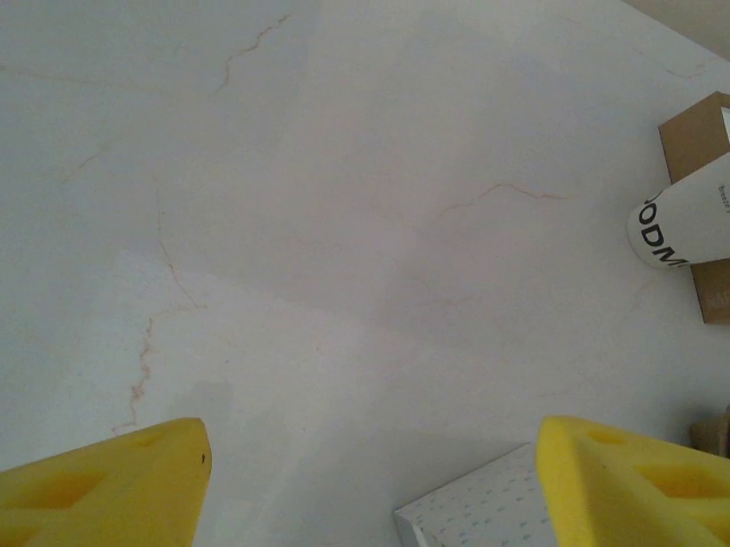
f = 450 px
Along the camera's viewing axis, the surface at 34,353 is 23 centimeters out.
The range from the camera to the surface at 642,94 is 46 centimeters.
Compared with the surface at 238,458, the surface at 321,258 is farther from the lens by 5 centimeters.
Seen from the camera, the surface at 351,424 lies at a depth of 27 centimeters.
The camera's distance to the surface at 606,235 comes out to 39 centimeters.
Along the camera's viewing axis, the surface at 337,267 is 30 centimeters out.
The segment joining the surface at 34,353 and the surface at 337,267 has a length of 17 centimeters.
